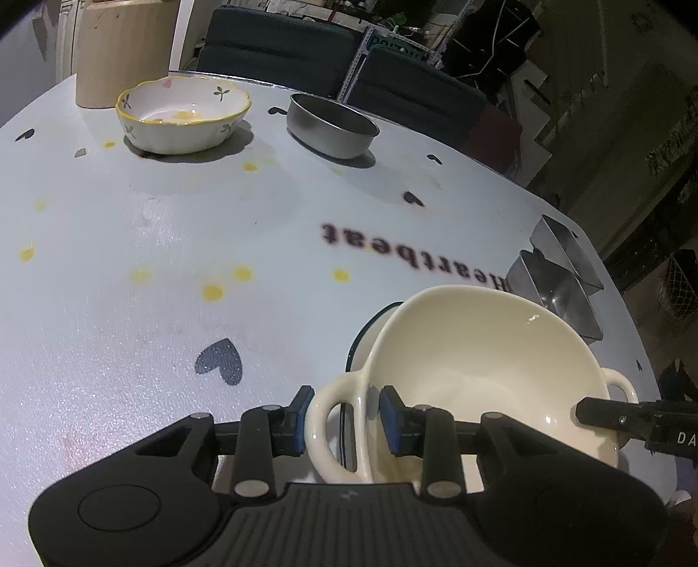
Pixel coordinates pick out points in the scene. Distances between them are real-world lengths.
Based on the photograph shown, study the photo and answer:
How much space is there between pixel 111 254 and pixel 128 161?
4.80 inches

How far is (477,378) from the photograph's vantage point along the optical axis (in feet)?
0.664

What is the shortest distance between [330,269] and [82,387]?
192 mm

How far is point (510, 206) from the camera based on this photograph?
0.499 metres

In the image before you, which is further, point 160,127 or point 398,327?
point 160,127

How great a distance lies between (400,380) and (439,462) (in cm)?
11.1

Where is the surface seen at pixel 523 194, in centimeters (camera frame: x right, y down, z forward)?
(37.0, -26.4, 58.1)

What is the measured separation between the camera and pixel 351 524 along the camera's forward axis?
0.164ft

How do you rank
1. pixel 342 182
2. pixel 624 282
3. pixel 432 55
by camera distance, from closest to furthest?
pixel 342 182, pixel 432 55, pixel 624 282

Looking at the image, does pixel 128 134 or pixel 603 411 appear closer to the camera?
pixel 603 411

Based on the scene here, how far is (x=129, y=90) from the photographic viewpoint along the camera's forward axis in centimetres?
22.4

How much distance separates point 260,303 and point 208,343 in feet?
0.148

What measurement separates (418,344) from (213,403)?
0.392ft

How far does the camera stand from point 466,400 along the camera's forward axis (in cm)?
19.5

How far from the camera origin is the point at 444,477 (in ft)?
0.209

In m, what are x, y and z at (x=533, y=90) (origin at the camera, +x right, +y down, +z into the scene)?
(1.192, -1.467, 1.446)

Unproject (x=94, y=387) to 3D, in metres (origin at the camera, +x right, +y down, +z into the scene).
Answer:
(-0.139, 0.038, 0.136)

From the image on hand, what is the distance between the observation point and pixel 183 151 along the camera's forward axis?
250 mm

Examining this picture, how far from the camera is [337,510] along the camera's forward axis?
54mm

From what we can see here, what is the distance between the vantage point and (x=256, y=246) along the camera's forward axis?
233mm

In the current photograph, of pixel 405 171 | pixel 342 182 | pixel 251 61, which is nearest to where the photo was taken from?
pixel 342 182

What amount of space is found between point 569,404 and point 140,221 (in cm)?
34.1

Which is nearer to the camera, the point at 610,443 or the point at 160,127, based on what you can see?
the point at 610,443
